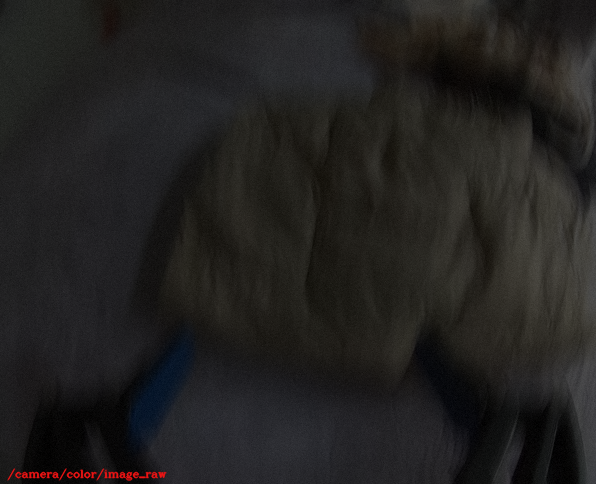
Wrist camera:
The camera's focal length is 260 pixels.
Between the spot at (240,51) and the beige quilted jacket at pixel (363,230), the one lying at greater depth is the spot at (240,51).
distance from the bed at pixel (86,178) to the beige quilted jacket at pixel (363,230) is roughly 15 in
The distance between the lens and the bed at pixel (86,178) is 11 in.
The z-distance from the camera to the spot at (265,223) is 8 in.
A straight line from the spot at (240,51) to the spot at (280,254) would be 18 in long.
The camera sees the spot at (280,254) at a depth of 8 in.
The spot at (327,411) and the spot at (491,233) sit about 8 in from each other.
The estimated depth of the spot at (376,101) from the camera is 10 in.
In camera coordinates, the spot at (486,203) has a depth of 8 in.
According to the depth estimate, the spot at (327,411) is 7 in from the camera.
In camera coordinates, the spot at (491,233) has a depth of 7 in.
